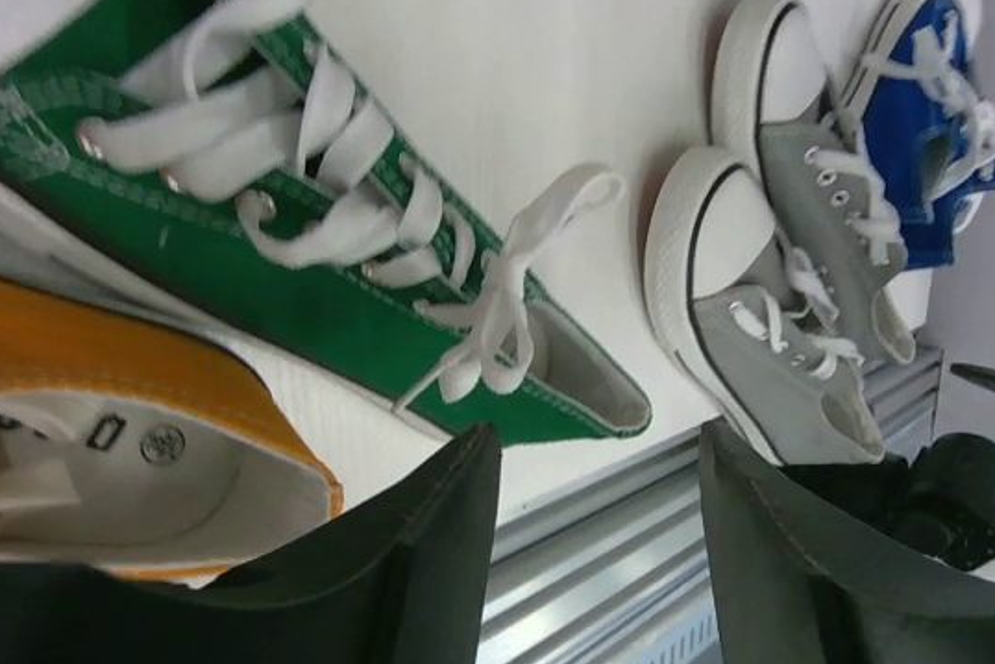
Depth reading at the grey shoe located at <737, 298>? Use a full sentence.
The grey shoe located at <737, 298> has a depth from the camera of 0.368 m.
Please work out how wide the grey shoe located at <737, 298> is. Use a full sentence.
A gripper closing on the grey shoe located at <737, 298> needs an opening of about 0.085 m.
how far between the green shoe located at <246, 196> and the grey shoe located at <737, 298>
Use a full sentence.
Going straight from the green shoe located at <246, 196> to the grey shoe located at <737, 298> covers 0.249 m.
